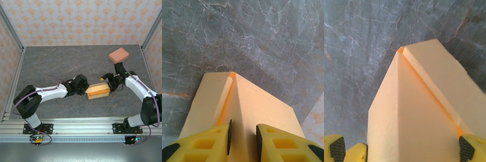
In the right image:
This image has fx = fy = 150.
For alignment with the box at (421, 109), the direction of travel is right.
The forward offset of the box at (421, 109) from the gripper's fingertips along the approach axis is 1.3 centimetres.
